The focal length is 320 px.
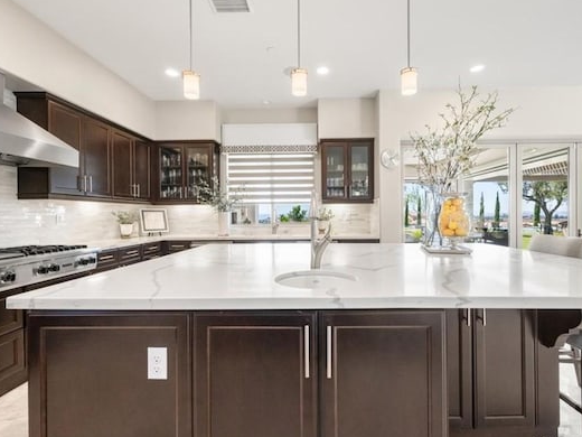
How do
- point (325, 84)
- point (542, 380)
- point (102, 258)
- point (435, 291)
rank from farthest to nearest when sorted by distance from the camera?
point (325, 84) → point (102, 258) → point (542, 380) → point (435, 291)

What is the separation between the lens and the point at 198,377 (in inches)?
45.3

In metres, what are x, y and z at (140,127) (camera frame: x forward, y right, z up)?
(4.61, -2.09, 1.28)

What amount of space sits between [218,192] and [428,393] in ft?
14.3

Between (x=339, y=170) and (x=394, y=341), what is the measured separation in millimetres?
3892

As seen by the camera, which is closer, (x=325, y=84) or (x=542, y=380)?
(x=542, y=380)

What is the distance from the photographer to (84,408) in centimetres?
118

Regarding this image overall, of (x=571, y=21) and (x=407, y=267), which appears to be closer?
(x=407, y=267)

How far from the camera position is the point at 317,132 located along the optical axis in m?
5.07

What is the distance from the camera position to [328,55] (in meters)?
3.48

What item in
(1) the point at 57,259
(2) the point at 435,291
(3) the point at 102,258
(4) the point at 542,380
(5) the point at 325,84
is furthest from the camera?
(5) the point at 325,84

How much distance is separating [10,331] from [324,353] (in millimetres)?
2479

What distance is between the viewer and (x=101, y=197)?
3.84 m

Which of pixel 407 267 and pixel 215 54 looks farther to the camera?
pixel 215 54

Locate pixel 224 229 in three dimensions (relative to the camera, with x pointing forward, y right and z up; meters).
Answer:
(5.27, -1.06, -0.17)

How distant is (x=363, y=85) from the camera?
4.28 meters

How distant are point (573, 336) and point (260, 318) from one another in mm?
1497

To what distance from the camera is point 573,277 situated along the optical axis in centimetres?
126

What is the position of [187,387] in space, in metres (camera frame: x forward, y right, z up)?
(1.15, -0.36, -0.59)

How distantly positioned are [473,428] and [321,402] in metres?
1.08

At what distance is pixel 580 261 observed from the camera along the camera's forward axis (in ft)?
5.46

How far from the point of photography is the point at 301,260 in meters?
1.90

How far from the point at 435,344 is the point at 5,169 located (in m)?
3.66
